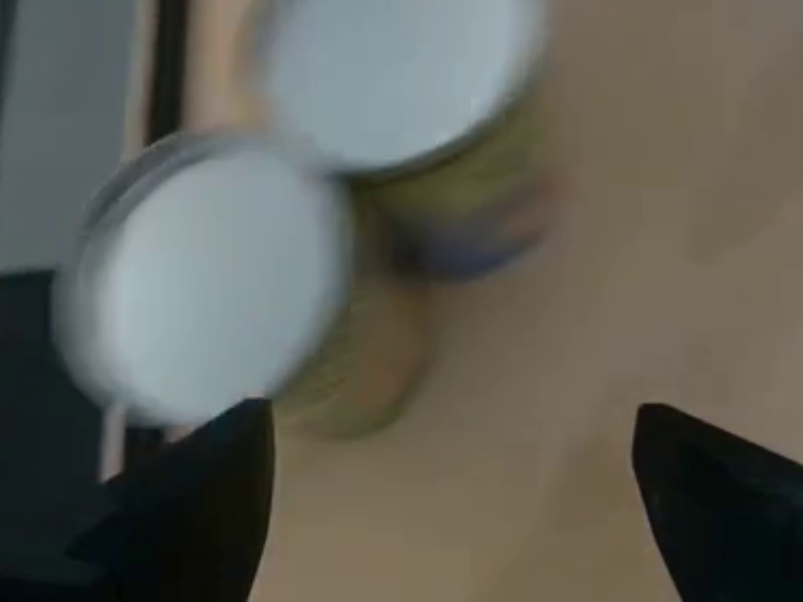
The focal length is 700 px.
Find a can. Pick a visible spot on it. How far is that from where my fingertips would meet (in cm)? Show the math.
Where the fingertips would meet: pixel (471, 442), depth ≈ 11.0 cm
Can: pixel (393, 39), depth ≈ 15.4 cm
Ahead = object depth − fingertip depth = 15.4 − 11.0 = 4.4 cm
Right of the fingertips ≈ -1.3 cm
Down from the fingertips ≈ -8.1 cm
Straight-line distance = √(ahead² + right² + down²) = √(4.4² + (-1.3)² + (-8.1)²) = 9.3 cm
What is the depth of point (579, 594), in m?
0.209
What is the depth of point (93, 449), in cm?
131.5
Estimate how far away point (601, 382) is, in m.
0.219
